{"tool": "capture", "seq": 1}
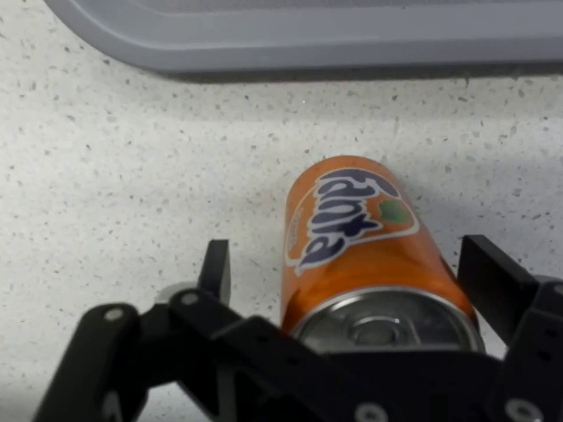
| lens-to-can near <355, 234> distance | 0.138 meters. |
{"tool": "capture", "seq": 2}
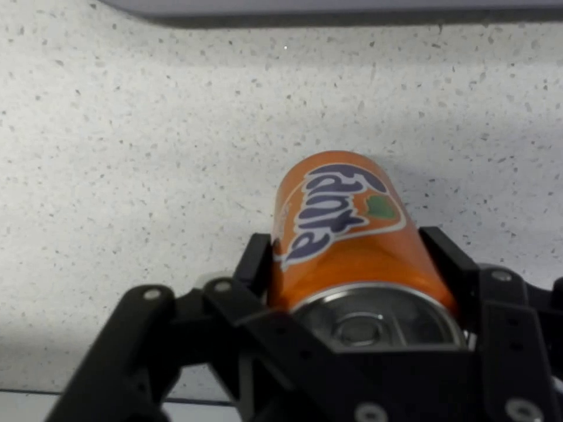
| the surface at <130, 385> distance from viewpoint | 0.085 meters. |
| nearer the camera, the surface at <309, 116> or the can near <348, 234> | The can near <348, 234>. |
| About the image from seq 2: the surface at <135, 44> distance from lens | 0.196 meters. |
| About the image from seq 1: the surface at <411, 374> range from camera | 0.088 meters. |
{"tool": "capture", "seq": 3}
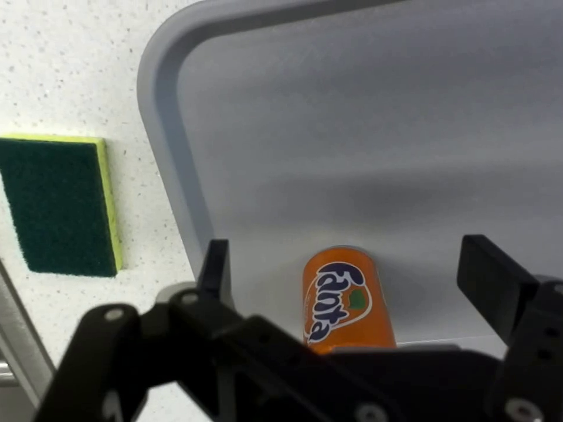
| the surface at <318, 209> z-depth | 0.309 meters. |
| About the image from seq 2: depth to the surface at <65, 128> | 0.217 meters. |
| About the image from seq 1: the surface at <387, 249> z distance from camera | 0.132 meters. |
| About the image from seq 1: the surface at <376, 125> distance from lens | 0.192 meters. |
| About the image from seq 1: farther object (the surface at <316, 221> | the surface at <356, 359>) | The surface at <316, 221>. |
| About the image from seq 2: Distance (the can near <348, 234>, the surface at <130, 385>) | 0.079 meters. |
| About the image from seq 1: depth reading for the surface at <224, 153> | 0.200 meters. |
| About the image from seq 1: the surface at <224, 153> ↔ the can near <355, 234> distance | 0.087 meters. |
